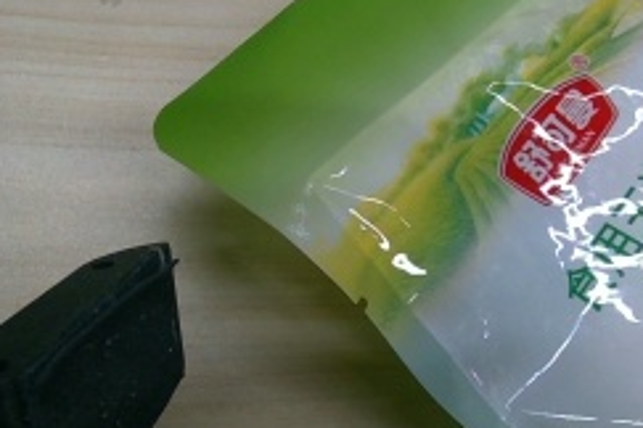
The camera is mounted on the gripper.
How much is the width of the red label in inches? Something like 0.7 in.
